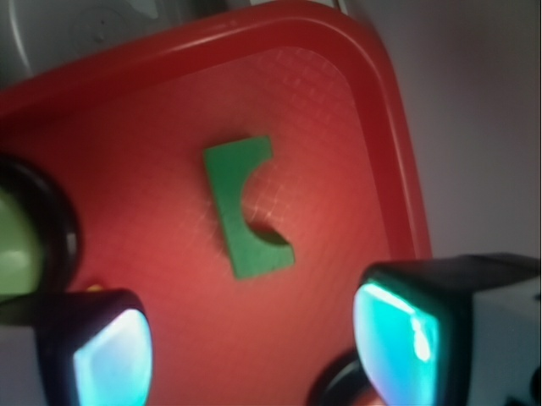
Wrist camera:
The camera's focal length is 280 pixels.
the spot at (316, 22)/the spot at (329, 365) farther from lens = the spot at (329, 365)
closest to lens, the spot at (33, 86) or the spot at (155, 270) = the spot at (33, 86)
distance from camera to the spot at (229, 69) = 0.14 m
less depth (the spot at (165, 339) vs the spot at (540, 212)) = the spot at (165, 339)
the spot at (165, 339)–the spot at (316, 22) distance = 0.19 m
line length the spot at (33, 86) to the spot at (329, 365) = 0.23 m
